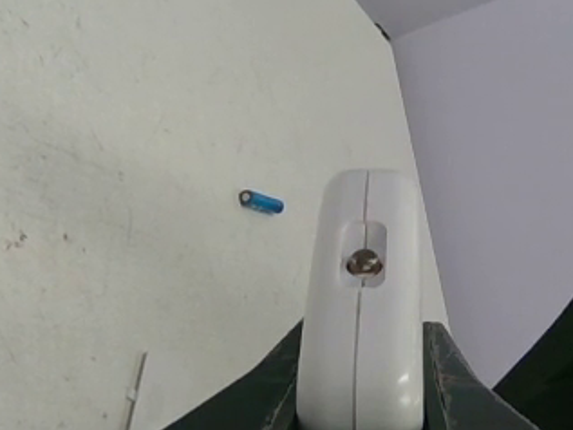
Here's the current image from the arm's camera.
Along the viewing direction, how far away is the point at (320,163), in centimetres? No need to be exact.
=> I'd say 62cm.
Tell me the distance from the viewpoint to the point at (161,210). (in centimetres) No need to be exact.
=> Depth: 40cm.
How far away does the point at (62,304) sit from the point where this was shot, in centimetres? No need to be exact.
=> Close to 31cm.
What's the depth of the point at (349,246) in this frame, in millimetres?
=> Roughly 105mm from the viewpoint.
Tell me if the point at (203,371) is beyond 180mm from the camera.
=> Yes.
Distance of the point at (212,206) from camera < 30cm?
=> No.
